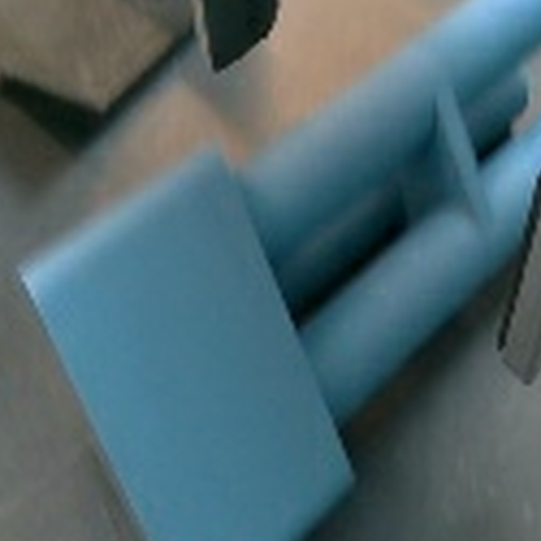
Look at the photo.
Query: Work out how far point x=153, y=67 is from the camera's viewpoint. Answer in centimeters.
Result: 24.7
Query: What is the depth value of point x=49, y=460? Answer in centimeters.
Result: 18.0
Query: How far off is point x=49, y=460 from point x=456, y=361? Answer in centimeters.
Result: 10.9
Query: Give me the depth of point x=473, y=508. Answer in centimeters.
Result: 16.1
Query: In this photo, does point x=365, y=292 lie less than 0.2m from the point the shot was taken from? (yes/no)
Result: Yes.
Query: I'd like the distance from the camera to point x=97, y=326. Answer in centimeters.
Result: 12.4
